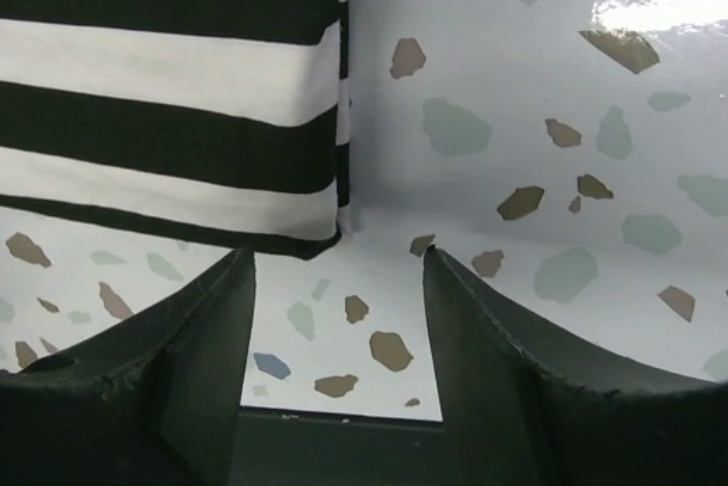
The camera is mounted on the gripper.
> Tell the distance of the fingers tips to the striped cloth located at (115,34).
86 millimeters
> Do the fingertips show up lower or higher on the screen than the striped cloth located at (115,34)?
lower
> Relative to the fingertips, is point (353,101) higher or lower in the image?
higher
